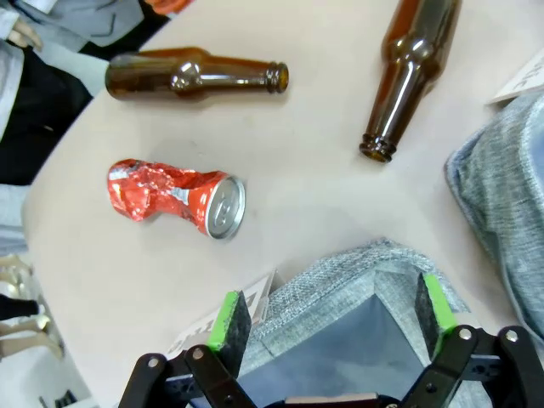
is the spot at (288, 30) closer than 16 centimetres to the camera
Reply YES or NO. NO
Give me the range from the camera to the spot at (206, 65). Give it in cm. About 24.4 centimetres from the camera.
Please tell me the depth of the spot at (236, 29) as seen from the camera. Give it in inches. About 11.4 inches.
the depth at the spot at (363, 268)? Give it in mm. It's roughly 170 millimetres from the lens.
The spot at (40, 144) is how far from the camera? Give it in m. Somewhere near 0.427 metres.
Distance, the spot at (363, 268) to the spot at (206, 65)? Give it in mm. 206 millimetres
